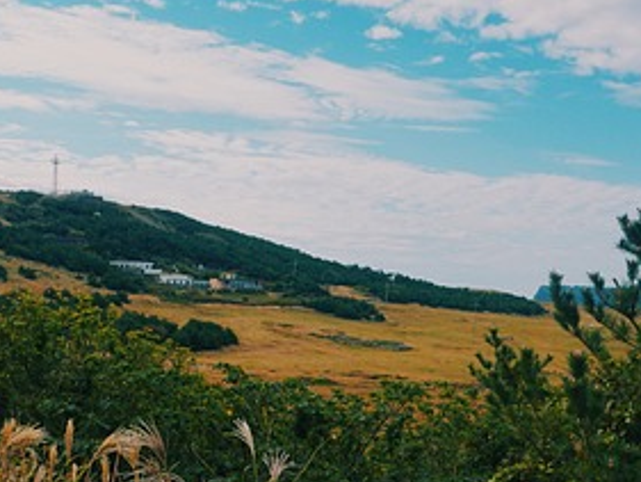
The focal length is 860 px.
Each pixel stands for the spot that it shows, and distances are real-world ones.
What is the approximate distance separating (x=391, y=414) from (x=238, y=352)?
52170mm

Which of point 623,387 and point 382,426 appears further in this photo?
point 382,426

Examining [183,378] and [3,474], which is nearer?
[3,474]

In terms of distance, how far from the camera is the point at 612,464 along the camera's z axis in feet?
22.2

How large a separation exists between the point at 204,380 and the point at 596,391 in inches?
221

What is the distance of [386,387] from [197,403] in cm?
250

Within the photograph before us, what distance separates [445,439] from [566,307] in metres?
2.72

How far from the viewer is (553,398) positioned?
30.8 ft

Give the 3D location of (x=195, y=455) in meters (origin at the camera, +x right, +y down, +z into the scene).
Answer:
(-1.53, 2.63, 10.35)

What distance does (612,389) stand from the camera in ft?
30.3

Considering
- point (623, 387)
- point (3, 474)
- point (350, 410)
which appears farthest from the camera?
point (350, 410)

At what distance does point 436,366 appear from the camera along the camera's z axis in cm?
6616

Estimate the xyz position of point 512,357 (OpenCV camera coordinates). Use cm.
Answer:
(212, 130, 946)

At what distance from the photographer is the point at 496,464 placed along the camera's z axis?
39.7ft

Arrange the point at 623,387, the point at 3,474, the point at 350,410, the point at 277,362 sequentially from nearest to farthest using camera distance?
the point at 3,474 < the point at 623,387 < the point at 350,410 < the point at 277,362

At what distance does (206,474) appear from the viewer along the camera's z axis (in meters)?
10.0

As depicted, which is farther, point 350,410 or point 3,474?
point 350,410

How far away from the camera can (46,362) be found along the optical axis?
1145 centimetres

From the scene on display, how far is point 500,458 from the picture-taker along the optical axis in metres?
12.2

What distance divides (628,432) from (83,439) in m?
6.20

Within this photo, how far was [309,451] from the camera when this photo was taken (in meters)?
10.3

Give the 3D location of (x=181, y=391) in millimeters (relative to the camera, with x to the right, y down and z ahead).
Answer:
(-1835, 1991, 11197)

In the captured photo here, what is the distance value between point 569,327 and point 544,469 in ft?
6.78
